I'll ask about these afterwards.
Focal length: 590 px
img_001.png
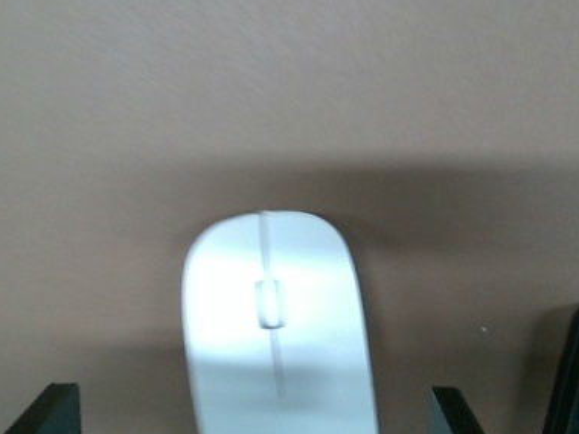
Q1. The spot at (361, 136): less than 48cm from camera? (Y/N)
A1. Y

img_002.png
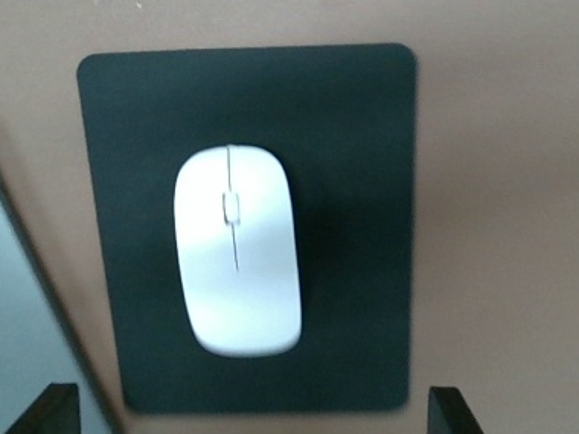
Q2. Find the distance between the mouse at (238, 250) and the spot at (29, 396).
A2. About 15.1cm.

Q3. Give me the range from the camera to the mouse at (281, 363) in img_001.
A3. 19.8cm.

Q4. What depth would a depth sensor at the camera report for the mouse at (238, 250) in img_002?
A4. The depth is 29.1cm.

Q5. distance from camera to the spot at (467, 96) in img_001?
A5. The camera is 19.6cm from the spot at (467, 96) in img_001.

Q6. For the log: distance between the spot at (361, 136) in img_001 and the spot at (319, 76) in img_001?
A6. approx 2.5cm

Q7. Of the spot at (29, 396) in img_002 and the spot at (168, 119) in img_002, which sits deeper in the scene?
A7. That would be the spot at (29, 396) in img_002.

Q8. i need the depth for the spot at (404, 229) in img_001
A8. That's 20.8cm.

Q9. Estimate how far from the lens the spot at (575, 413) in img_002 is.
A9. Its depth is about 34.1cm.

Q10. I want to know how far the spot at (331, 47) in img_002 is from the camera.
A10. Depth: 27.4cm.

